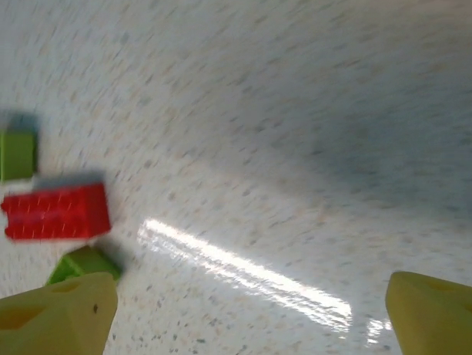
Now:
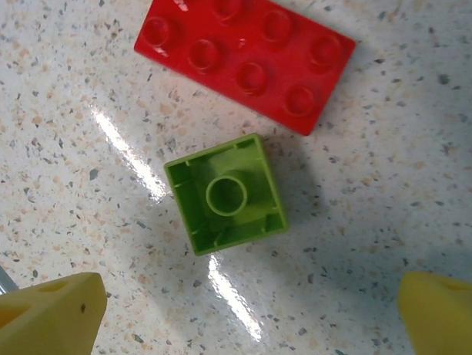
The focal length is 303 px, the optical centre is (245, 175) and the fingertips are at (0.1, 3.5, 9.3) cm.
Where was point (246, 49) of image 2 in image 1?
[45, 217]
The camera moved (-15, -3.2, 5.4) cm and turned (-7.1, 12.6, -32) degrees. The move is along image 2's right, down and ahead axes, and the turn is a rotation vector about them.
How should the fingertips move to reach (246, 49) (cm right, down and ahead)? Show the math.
In image 1: (45, 217)
Lens distortion: small
With the camera's turn undone = (45, 217) rotated by (7.1, -12.6, 32) degrees = (-48, 28)
Parallax in x = -48 - 246 = -294 px
Pixels from centre = -48 - 245 = -293 px
Depth = (focal length * move right - pixels from centre * move ahead) / parallax = (303 * (-15) - (-293) * 5.4) / (-294) = (-4545 - (-1582.2)) / (-294) = -2962.8 / (-294) = 10.1 cm
Right of the camera = (x - centre x) * depth / focal length = (246 - 245) * 10.1 / 303 = 0.0 cm
Down from the camera = (y - centre y) * depth / focal length = (49 - 175) * 10.1 / 303 = -4.2 cm
From the fingertips = (right, down, depth) - fingertips = (0.0, -4.2, 10.1) - (0.1, 3.5, 9.3) = (-0.1, -7.7, 0.8) cm
Is that point where the fingertips would close? no
